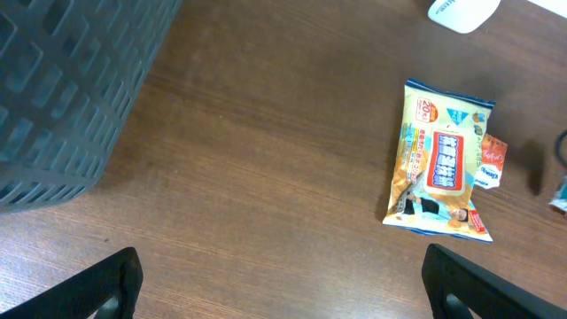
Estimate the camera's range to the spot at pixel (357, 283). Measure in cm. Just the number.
38
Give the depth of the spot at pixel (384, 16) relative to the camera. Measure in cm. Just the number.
47
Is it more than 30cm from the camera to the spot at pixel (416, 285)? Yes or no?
Yes.
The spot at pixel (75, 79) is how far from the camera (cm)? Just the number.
20
